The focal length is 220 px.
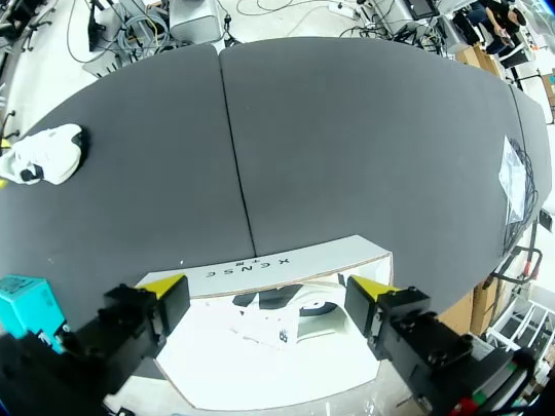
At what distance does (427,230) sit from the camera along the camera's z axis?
376mm

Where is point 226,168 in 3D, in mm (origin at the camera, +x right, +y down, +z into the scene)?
(-77, -59, 318)

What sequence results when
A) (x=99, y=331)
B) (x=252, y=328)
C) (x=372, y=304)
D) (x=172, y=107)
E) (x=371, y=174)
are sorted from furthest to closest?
(x=371, y=174)
(x=172, y=107)
(x=252, y=328)
(x=372, y=304)
(x=99, y=331)

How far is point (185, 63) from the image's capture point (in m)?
0.29

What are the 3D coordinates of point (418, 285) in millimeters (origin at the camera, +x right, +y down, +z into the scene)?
(321, 174, 391)

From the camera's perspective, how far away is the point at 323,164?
1.097 feet

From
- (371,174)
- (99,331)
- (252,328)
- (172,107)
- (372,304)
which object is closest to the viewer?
(99,331)

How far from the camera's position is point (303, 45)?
0.30 metres

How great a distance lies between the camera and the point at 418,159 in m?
0.36

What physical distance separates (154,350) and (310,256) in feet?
0.86

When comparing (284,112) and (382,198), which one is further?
(382,198)

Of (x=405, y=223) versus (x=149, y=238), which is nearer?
(x=149, y=238)

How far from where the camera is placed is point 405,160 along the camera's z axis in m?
0.35

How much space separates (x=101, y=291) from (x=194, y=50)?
1.663 feet

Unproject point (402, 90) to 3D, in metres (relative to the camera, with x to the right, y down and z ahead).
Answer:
(0.255, -0.231, 0.336)

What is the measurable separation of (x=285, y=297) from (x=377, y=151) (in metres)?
0.28

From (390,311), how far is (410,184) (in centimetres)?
37.5

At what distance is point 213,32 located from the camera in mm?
772

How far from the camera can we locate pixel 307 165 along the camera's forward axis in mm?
332

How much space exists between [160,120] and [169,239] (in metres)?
0.20

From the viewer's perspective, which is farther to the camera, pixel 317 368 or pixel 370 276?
pixel 317 368

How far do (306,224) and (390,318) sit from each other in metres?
0.28

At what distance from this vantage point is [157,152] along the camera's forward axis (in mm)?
302
